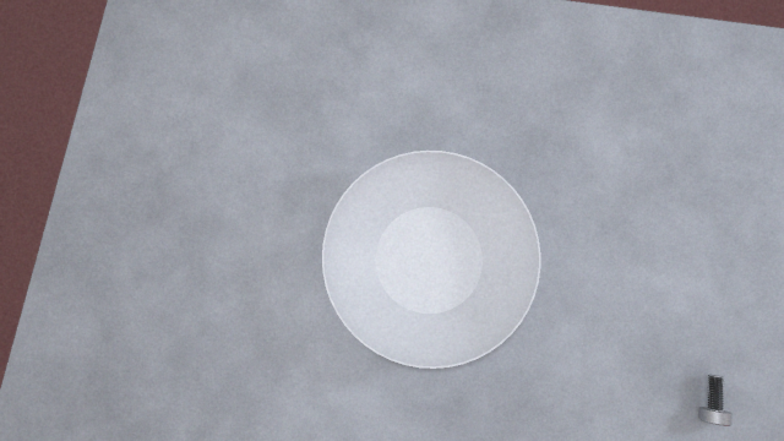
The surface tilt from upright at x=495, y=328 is 42°.
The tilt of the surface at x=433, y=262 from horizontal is 0°.
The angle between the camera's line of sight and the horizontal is 81°.
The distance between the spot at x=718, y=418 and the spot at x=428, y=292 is 21.0 cm.
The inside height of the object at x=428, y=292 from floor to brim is 3.2 cm.
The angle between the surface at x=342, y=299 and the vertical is 39°.
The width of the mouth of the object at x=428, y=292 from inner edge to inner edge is 14.5 cm.
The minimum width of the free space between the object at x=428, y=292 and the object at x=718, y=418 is 13.8 cm.
